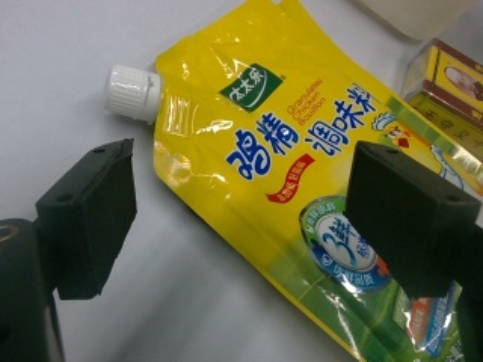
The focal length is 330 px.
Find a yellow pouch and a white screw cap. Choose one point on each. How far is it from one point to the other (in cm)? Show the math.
Yellow pouch: pixel (273, 103), depth ≈ 16.6 cm
White screw cap: pixel (133, 85), depth ≈ 13.0 cm
Offset in the image plane ≈ 6.2 cm
Depth offset = 16.6 - 13.0 = 3.6 cm
Total distance = √(offset in the image plane² + depth offset²) = √(6.2² + 3.6²) = 7.2 cm
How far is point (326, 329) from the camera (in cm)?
11.4
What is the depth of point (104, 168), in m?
0.083
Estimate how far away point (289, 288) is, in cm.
11.9
